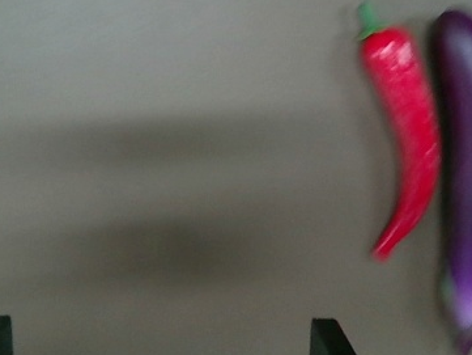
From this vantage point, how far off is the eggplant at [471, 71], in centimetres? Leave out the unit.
31.6

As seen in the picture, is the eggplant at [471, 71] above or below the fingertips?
above

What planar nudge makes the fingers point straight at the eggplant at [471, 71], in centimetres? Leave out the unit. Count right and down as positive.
[18.3, -8.9]

